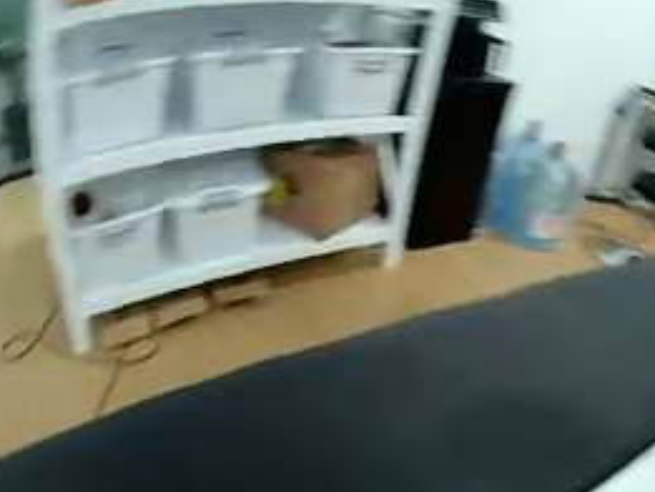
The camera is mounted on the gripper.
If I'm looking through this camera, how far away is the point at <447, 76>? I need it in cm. The camera is 171.0cm from the point at <447, 76>.
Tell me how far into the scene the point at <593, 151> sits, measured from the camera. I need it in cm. That's 261.8cm.
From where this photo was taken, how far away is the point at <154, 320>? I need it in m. It's about 1.541m away.
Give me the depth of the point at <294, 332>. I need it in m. Its depth is about 1.555m.
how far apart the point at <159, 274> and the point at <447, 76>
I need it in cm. Estimated: 109.5cm.
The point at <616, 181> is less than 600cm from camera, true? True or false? true
